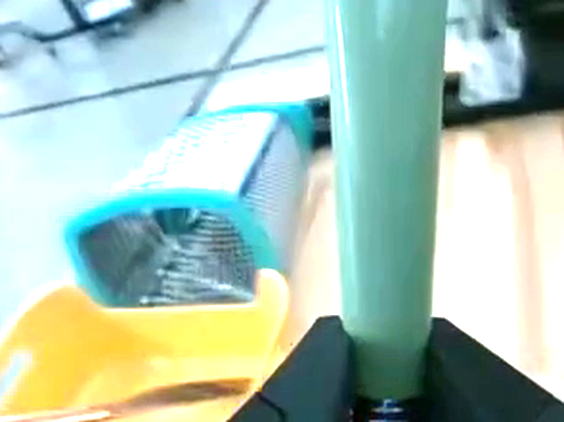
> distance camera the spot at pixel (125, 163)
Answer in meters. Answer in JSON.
{"estimate_m": 2.79}
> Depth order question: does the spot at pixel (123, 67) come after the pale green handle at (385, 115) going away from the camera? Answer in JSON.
{"estimate": true}
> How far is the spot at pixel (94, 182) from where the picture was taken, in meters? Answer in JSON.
{"estimate_m": 2.74}
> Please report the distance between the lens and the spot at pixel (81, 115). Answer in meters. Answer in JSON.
{"estimate_m": 3.37}
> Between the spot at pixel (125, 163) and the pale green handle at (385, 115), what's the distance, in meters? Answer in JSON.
{"estimate_m": 2.80}
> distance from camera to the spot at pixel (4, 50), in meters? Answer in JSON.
{"estimate_m": 4.78}
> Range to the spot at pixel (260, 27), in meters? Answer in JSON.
{"estimate_m": 3.49}
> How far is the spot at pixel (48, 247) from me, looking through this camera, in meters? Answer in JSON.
{"estimate_m": 2.46}
